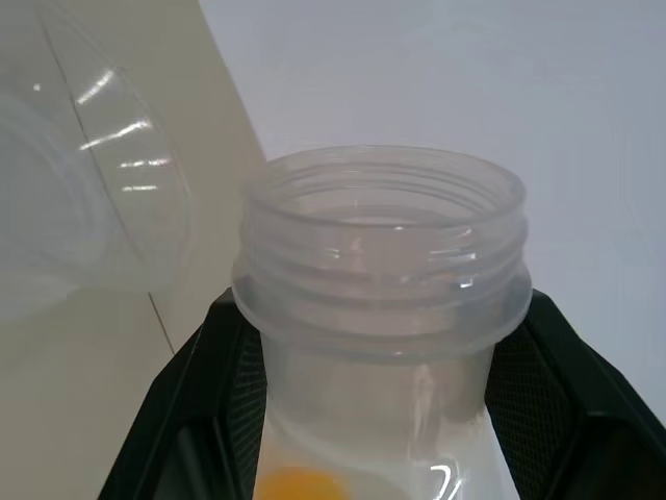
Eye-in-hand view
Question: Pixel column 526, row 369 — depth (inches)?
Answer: 2.7in.

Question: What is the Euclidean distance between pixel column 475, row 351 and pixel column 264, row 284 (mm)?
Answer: 38mm.

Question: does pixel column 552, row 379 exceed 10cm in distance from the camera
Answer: No.

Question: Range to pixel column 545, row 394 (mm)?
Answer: 63mm.

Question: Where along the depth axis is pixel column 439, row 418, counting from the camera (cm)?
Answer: 8.0cm.

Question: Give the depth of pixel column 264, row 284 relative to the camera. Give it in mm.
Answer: 72mm.

